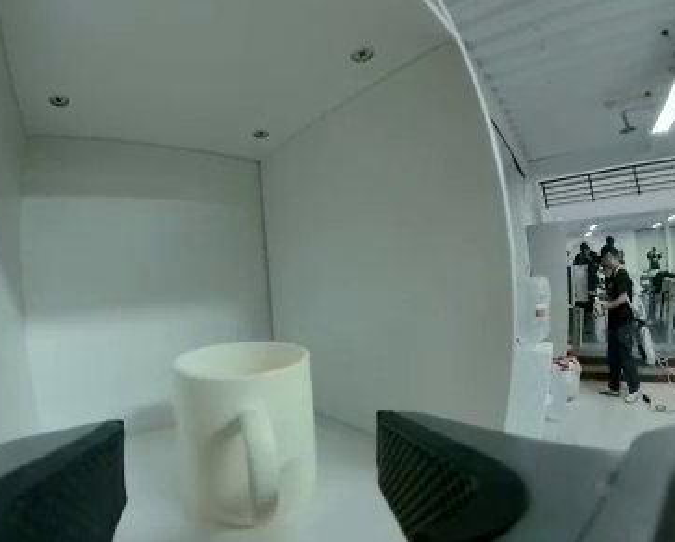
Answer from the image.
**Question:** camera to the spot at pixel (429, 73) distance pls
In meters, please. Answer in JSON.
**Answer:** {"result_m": 0.184}

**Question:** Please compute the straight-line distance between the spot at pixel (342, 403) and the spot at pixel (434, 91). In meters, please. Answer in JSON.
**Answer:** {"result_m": 0.258}

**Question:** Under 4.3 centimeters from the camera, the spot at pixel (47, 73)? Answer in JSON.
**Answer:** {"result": false}

